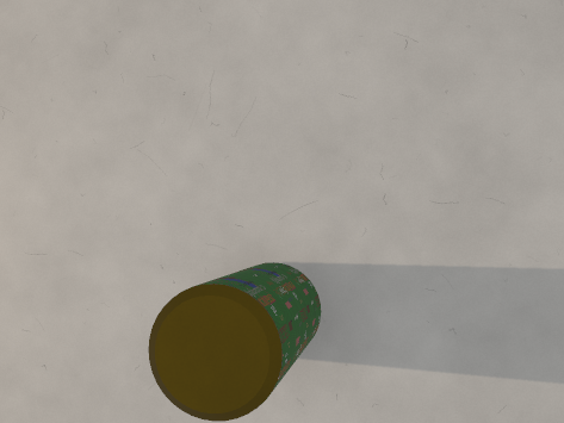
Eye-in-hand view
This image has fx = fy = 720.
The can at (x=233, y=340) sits 268 mm from the camera.
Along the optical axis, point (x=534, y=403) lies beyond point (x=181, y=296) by 104 mm.
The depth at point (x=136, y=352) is 415 mm.
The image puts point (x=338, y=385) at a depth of 395 mm.
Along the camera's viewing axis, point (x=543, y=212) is 378 mm out.
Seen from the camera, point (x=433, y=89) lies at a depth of 387 mm.
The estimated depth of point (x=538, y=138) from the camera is 378 mm.
